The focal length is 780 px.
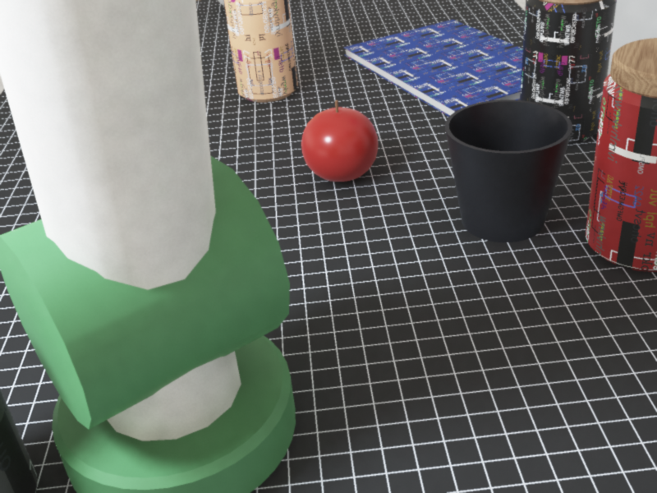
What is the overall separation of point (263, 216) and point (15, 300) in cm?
13.6

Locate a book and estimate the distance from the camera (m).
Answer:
(445, 65), 0.873 m

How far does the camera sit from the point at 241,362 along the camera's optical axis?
0.45m

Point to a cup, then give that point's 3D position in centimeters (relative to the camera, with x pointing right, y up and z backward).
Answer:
(506,179), at (12.5, 4.7, -54.8)

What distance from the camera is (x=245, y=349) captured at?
0.46 metres

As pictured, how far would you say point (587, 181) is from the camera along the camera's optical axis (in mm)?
655

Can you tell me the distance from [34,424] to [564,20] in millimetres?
508

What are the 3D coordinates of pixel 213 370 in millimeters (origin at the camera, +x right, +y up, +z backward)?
(-59, -64, -397)

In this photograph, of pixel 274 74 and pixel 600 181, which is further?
pixel 274 74

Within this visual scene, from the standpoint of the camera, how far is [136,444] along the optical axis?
15.78 inches

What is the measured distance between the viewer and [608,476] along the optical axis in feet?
1.32

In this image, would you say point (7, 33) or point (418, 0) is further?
point (418, 0)

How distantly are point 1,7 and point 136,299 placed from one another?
133 mm

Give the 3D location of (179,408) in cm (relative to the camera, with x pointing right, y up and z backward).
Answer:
(-7.5, -8.2, -39.3)

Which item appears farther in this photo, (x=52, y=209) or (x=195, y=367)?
(x=195, y=367)

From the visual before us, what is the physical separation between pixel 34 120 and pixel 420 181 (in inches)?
16.96

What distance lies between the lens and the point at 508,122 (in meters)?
0.61

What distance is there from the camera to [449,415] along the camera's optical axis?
0.45 m

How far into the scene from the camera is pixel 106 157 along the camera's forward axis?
0.30 m
